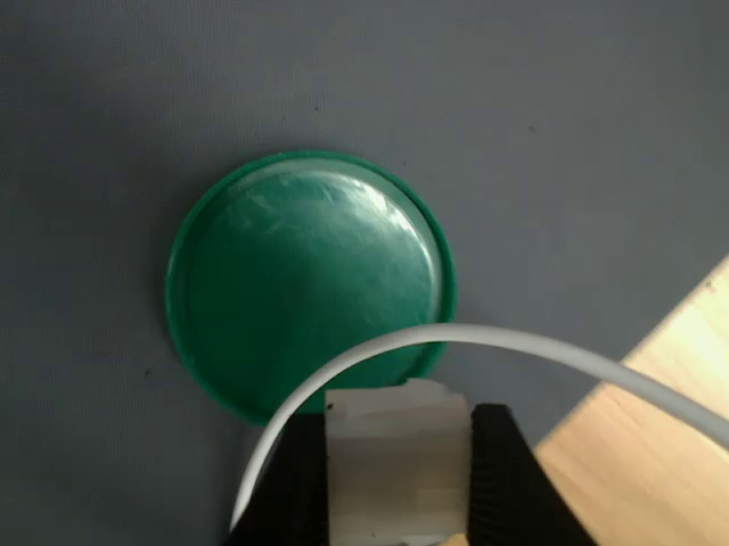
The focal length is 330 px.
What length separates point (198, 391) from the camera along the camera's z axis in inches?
6.63

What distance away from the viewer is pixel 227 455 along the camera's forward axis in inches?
6.22

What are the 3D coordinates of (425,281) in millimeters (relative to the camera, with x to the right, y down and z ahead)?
(34, 0, 193)

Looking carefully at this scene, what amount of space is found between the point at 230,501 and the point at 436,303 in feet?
0.696

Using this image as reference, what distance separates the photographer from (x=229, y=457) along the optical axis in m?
0.158

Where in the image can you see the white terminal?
[396,456]

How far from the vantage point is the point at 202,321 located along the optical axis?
0.173m

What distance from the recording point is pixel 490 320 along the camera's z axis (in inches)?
7.73

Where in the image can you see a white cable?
(535, 348)

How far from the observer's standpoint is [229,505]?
0.142 m

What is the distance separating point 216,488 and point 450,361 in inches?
7.72

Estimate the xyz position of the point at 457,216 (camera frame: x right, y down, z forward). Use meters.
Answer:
(0.062, -0.045, 0.213)

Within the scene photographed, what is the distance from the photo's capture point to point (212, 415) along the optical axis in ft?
0.541

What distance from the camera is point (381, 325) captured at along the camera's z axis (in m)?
0.186
